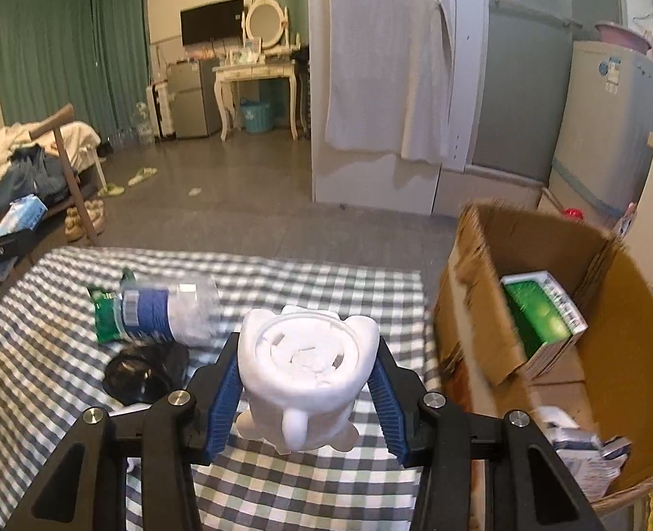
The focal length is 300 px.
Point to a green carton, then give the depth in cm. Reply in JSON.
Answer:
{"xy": [544, 322], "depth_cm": 22.8}

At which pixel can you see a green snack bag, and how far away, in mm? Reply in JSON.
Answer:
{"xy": [105, 314], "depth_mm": 246}

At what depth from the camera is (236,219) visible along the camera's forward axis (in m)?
1.400

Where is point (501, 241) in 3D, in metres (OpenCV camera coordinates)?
(0.183, -0.024, 0.277)

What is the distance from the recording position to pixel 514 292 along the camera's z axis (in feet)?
0.852

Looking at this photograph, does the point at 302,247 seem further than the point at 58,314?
Yes

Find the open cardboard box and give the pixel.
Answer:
(639, 375)

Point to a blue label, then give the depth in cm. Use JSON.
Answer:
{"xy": [161, 309], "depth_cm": 21.8}

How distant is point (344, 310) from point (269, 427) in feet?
0.639

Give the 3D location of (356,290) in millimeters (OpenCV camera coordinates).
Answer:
(30, 25, 302)

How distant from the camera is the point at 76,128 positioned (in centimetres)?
134.6

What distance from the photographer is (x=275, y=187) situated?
5.490ft

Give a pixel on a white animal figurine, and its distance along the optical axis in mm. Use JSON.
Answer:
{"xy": [305, 365], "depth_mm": 86}

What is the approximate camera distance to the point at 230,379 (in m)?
0.086

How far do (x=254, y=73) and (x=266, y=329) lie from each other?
2.651 m

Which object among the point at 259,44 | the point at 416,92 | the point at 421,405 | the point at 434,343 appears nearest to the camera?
the point at 421,405

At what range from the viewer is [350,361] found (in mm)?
89

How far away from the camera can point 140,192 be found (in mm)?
1709

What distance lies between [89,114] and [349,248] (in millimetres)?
3866

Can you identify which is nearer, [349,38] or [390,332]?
[390,332]

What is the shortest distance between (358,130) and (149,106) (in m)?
2.596

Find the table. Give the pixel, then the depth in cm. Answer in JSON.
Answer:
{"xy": [307, 497], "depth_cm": 15.7}

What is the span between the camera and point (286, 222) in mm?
1383
